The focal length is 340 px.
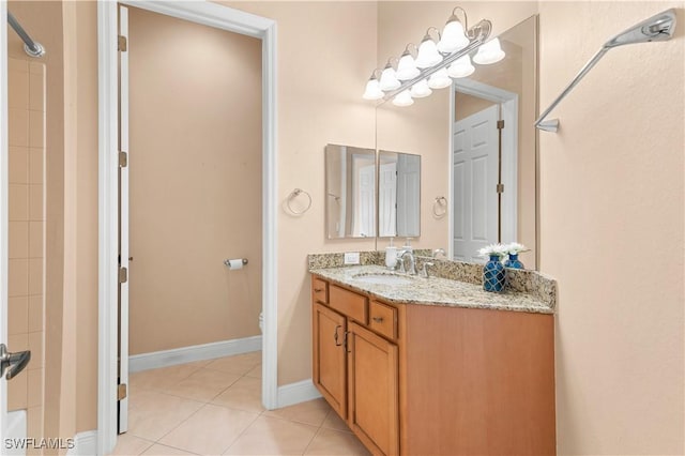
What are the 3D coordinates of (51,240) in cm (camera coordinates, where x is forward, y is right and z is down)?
(119, -101, 4)

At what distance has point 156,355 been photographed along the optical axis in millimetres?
2689

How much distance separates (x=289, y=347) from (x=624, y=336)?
5.69ft

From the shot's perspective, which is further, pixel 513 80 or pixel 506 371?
pixel 513 80

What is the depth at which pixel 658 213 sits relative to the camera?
85 centimetres

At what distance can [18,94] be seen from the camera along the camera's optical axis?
3.05ft

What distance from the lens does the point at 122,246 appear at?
183 cm

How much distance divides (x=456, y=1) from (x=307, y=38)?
3.04 feet

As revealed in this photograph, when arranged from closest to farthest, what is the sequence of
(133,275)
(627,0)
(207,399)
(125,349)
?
(627,0) → (125,349) → (207,399) → (133,275)

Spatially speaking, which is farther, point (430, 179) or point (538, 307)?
point (430, 179)

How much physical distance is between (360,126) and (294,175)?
0.62 m

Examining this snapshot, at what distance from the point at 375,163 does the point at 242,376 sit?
1.86m

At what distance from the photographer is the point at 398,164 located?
2359 mm

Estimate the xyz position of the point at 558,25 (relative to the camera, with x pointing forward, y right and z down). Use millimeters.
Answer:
(1292, 817, -768)

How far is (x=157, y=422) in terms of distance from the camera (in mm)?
1944

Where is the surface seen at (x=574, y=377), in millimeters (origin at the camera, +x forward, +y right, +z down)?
(1185, 805, 519)

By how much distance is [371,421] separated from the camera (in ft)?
4.99

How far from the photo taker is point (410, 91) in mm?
2227

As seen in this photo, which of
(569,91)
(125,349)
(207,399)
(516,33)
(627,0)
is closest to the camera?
(627,0)

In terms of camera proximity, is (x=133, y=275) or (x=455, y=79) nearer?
(x=455, y=79)

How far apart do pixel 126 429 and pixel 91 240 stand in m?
1.05

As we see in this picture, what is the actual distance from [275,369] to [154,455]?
71cm

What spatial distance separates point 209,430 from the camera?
1.86 m
